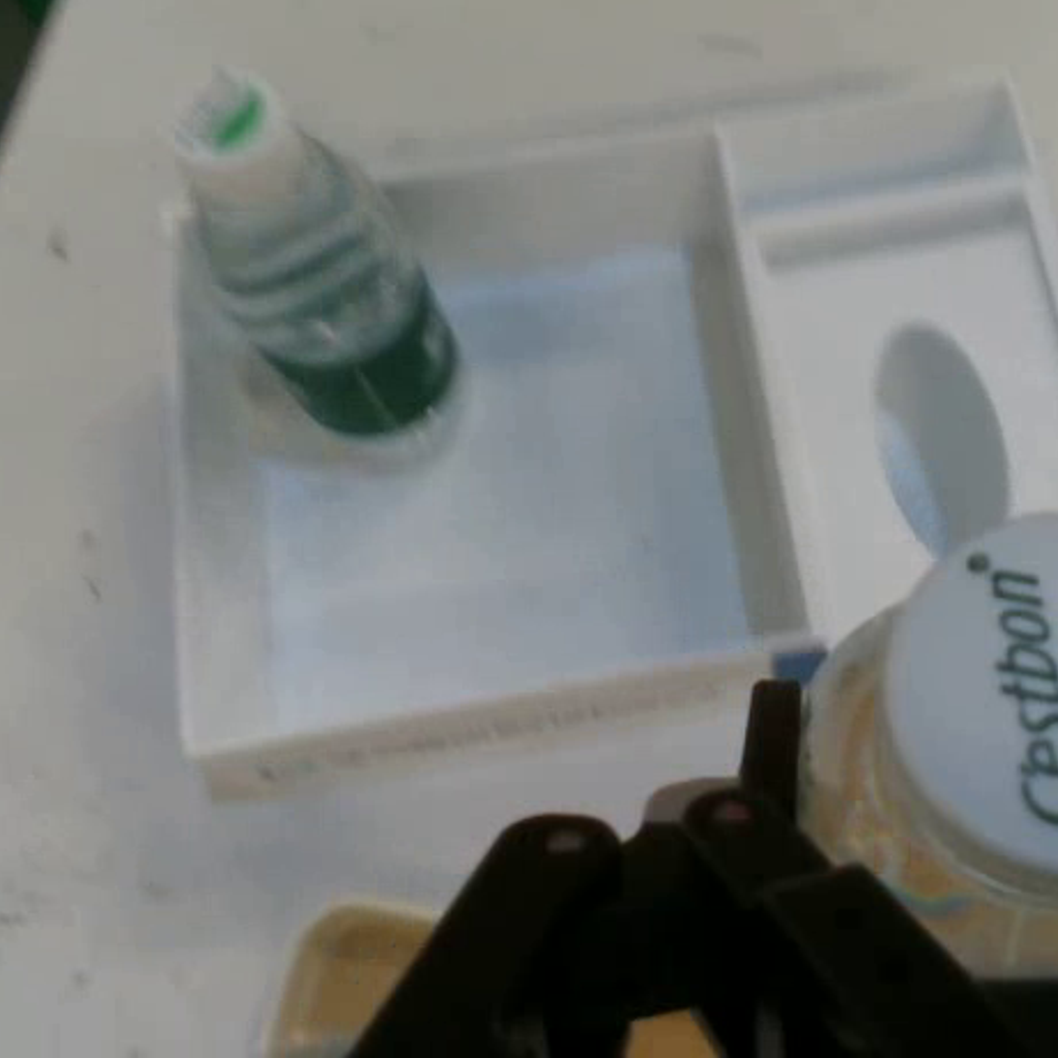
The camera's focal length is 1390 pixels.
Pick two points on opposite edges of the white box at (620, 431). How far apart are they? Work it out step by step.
Actual size ≈ 20.0 cm
Endpoints: (563, 141), (676, 707)
Size in pixels = √((676 - 563)² + (707 - 141)²) = 577 px
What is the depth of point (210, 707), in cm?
43.9
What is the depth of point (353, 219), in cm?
40.0
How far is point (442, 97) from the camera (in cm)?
59.3
